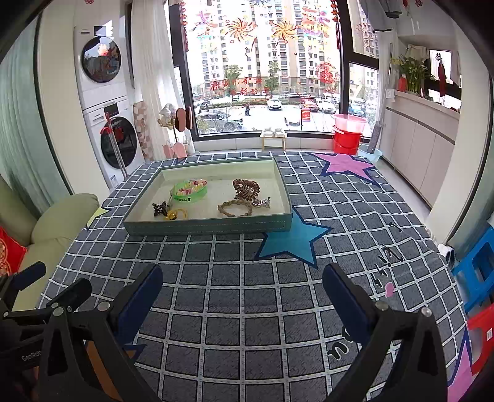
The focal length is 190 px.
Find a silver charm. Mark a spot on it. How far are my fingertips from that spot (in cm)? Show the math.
Where the fingertips would meet: at (243, 263), depth ~ 12.9 cm
Silver charm: at (258, 203), depth ~ 34.8 cm
Forward = object depth - fingertip depth = 34.8 - 12.9 = 21.9 cm
Right of the fingertips ~ 2.9 cm
Down from the fingertips ~ -5.1 cm
Total distance = sqrt(forward**2 + right**2 + down**2) = sqrt(21.9**2 + 2.9**2 + (-5.1)**2) = 22.7 cm
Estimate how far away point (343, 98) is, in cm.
160.3
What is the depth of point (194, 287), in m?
0.227
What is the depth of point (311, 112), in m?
1.834
